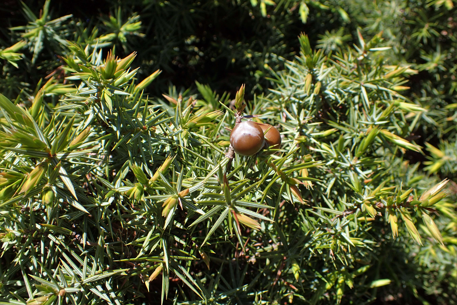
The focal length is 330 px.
Question: Estimate how far from the lens the ripe juniper cone at 246,138 is. In mm, please.
Answer: approx. 109 millimeters

Question: Report the depth value at pixel 96,201. In mm, please.
Answer: approx. 130 millimeters

Question: Give the 3D distance separating the ripe juniper cone at 246,138 and pixel 116,121. In mm, please.
Answer: approx. 58 millimeters

Question: How far from the camera would you say pixel 116,121 is? In mm, please.
Answer: approx. 133 millimeters

Question: the depth at pixel 57,162? In mm, please.
Answer: approx. 115 millimeters

Question: How far do you reckon pixel 8,218 is from pixel 57,162? In mm, please.
Answer: approx. 38 millimeters

Question: Is pixel 8,218 nearer than 300 millimeters to the camera or not?
Answer: yep

